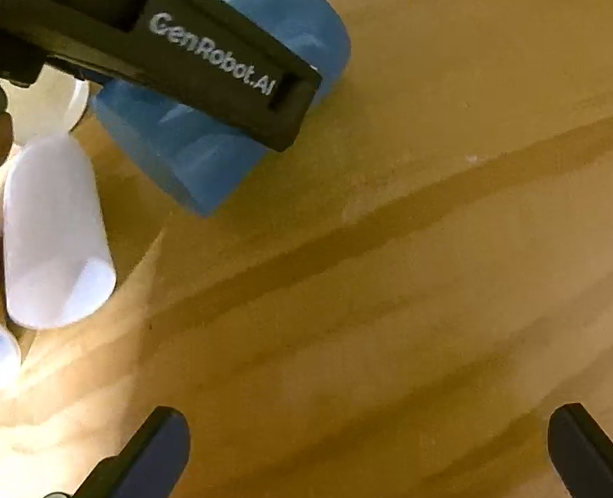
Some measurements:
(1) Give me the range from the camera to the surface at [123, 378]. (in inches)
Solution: Around 7.8 in.
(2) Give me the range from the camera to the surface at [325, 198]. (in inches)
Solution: Around 7.4 in.
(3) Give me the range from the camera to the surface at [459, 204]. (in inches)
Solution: Around 6.6 in.
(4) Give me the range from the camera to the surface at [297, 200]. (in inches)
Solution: Around 7.5 in.
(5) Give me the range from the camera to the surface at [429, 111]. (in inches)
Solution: Around 7.2 in.
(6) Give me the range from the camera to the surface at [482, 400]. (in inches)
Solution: Around 5.7 in.
